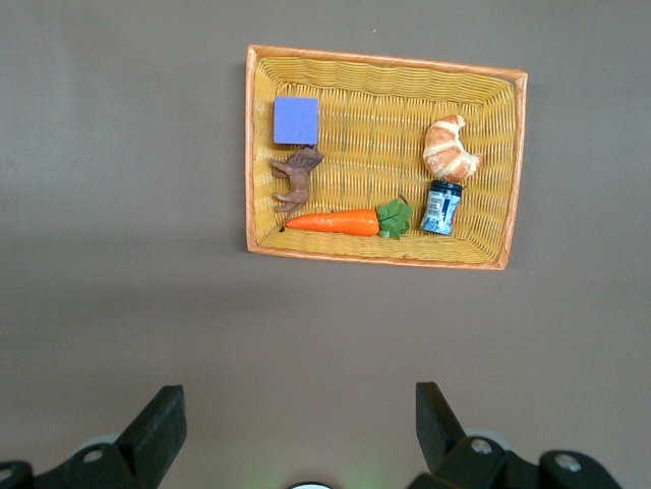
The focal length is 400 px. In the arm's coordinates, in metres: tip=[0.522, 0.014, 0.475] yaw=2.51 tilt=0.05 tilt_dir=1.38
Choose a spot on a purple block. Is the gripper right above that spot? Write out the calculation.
Purple block: at (295, 112)
Spot straight below the gripper: (311, 238)
Gap right in the picture ≈ -0.019 m
Gap up in the picture ≈ 0.180 m
Picture right, in the arm's axes = (cos(yaw), sin(yaw)) = (cos(2.51), sin(2.51)) = (-0.807, 0.590)
Picture up, in the arm's axes = (-sin(yaw), cos(yaw)) = (-0.590, -0.807)
Move = gap right * picture right + gap up * picture up = -0.019 * (-0.807, 0.590) + 0.180 * (-0.590, -0.807) = (-0.091, -0.156) m
Target = tip + move = (0.522, 0.014) + (-0.091, -0.156) = (0.431, -0.142) m
Length of the move = sqrt((-0.091)^2 + (-0.156)^2) = 0.181 m
Lined up (within 0.02 m)? 0.181 >= 0.02, so no
